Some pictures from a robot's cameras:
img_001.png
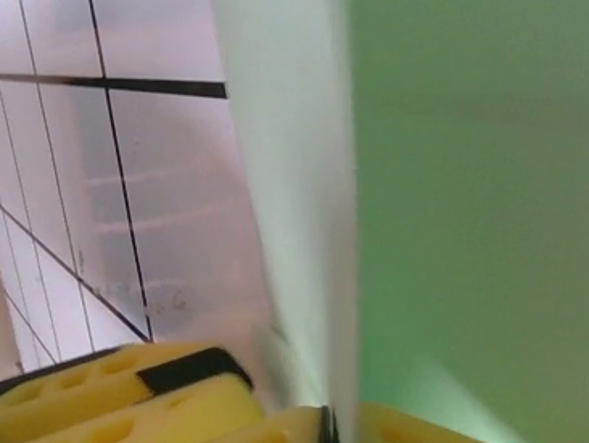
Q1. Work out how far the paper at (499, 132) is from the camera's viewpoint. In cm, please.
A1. 8.0 cm

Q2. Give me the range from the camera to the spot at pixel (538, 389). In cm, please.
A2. 8.9 cm

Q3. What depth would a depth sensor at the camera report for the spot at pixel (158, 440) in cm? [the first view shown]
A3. 11.9 cm

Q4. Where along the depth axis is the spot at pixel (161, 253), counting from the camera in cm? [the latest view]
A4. 21.3 cm

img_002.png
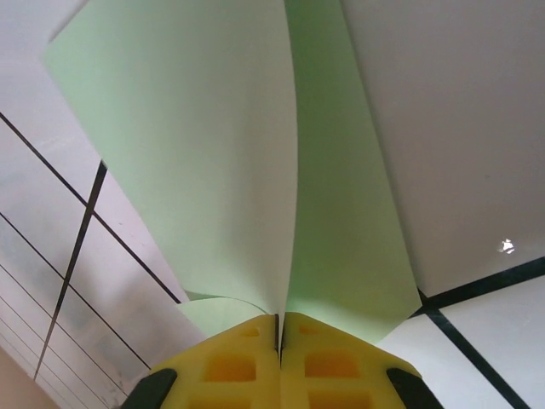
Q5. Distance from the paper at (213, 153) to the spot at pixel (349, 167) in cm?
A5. 3.9 cm

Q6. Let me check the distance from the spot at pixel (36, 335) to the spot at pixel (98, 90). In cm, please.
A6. 36.9 cm

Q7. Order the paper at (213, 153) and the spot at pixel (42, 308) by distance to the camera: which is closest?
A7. the paper at (213, 153)

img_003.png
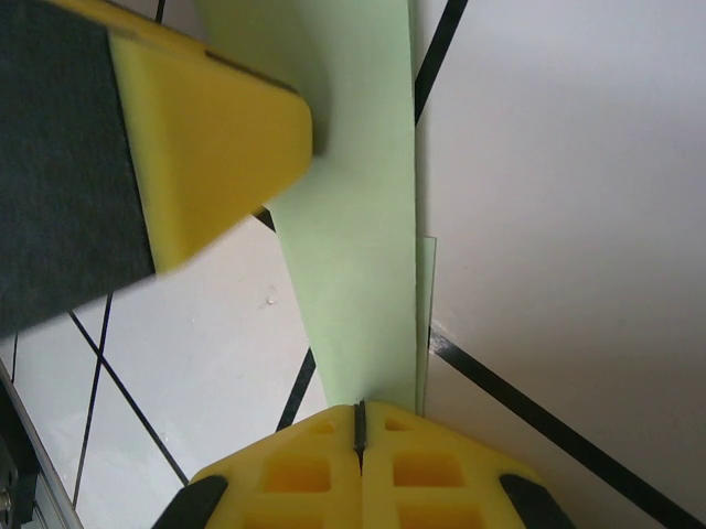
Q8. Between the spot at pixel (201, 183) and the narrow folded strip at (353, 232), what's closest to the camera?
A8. the spot at pixel (201, 183)

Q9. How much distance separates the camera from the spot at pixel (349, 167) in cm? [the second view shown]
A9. 7.6 cm

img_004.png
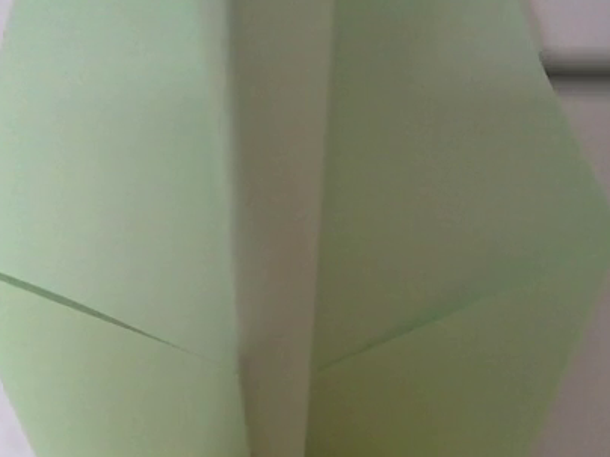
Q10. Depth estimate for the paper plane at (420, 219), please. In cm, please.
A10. 9.4 cm

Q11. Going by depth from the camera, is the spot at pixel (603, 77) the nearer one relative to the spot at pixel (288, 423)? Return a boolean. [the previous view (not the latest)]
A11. true

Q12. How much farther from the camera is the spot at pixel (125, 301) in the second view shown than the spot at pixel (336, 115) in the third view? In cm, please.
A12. 9.7 cm

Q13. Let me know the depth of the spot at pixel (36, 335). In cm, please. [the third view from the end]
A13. 36.3 cm

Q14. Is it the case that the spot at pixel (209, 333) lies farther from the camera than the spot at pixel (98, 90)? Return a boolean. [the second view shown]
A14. true

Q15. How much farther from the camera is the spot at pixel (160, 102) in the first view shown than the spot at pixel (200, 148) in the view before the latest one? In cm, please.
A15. 11.7 cm

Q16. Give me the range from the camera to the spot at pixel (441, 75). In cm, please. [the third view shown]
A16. 7.8 cm

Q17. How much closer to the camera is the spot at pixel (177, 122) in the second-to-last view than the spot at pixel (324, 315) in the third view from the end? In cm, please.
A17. 4.4 cm

